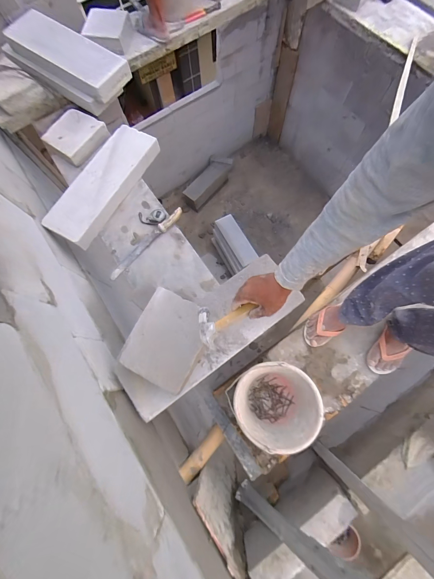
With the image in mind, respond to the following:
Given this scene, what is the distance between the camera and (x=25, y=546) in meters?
0.303

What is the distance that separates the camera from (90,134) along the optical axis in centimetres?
126.9

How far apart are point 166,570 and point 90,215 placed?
115.7 centimetres

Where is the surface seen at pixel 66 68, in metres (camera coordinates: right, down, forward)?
(-0.717, -1.048, 1.233)

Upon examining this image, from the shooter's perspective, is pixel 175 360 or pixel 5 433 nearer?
pixel 5 433

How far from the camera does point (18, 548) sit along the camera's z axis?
29.5 centimetres

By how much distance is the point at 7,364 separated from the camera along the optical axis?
0.474 meters

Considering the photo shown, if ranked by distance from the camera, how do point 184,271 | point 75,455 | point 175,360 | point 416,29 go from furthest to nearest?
point 416,29 > point 184,271 > point 175,360 > point 75,455

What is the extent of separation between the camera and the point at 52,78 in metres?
1.295

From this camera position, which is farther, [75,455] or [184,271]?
[184,271]

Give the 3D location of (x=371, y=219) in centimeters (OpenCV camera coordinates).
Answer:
(20.8, -9.5, 34.9)

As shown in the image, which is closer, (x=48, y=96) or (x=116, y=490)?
(x=116, y=490)

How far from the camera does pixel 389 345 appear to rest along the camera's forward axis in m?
0.901

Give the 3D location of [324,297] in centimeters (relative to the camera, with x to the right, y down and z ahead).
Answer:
(45.9, 3.5, 110.8)

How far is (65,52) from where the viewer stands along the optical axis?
123.3 centimetres

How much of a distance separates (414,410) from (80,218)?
150.1cm

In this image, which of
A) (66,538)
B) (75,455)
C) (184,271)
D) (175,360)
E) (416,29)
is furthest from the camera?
(416,29)

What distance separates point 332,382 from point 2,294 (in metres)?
0.993

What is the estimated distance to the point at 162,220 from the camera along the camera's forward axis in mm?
1158

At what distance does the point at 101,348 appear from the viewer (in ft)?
2.796

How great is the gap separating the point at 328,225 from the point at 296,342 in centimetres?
65.5

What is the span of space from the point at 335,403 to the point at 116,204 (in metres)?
1.207

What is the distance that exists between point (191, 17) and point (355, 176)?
6.042 feet
